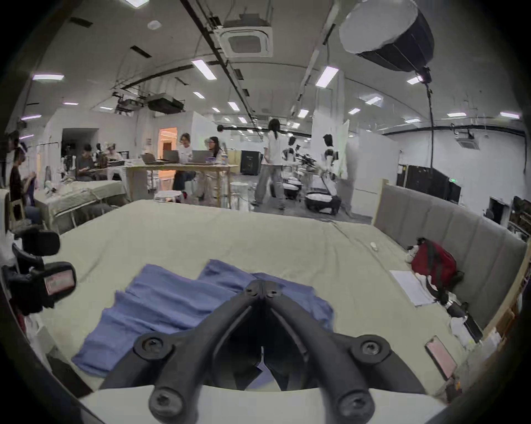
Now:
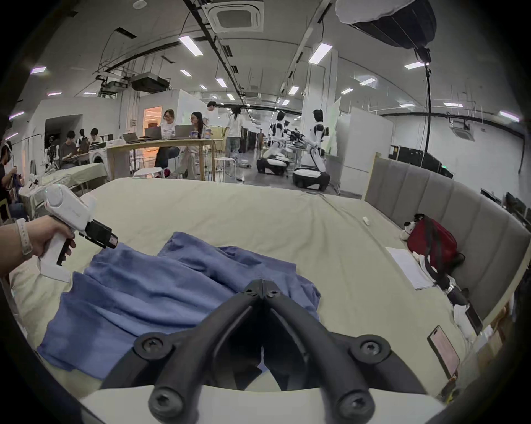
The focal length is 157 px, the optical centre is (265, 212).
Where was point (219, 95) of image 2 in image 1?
[231, 118]
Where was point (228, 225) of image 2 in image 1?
[254, 253]
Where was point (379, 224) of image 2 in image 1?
[386, 248]
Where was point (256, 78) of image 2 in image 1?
[266, 101]
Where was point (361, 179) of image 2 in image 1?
[371, 201]
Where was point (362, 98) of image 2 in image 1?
[369, 117]
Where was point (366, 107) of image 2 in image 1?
[373, 126]
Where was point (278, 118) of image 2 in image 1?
[290, 143]
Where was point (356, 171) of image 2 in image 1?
[366, 193]
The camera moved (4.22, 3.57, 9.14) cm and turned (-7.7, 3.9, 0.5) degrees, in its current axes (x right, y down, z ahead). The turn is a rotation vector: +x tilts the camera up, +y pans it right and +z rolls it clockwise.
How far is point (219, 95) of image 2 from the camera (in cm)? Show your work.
Same point in image 1: (231, 118)
Lens distortion: too large to triangulate
Depth by eye: about 677.7 cm
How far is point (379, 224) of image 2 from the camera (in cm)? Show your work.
Same point in image 1: (386, 248)
Lens distortion: too large to triangulate
Depth by eye: about 66.7 cm
